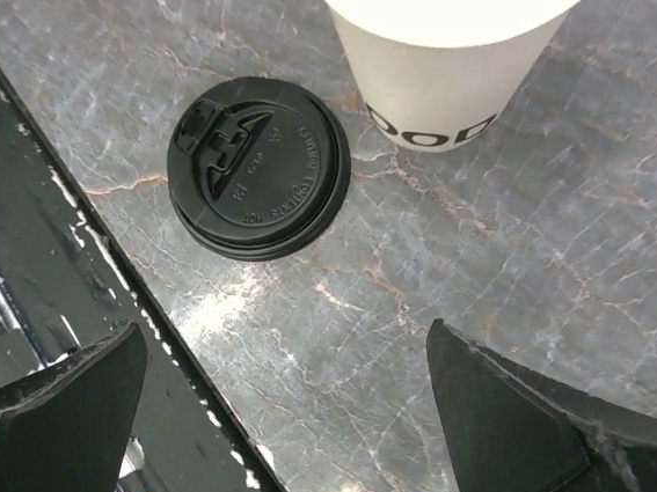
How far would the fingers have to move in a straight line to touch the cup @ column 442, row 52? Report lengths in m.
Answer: 0.089m
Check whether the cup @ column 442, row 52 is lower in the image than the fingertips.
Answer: no
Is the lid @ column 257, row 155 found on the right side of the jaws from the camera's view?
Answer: no
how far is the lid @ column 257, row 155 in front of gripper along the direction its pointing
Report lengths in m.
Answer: 0.110m
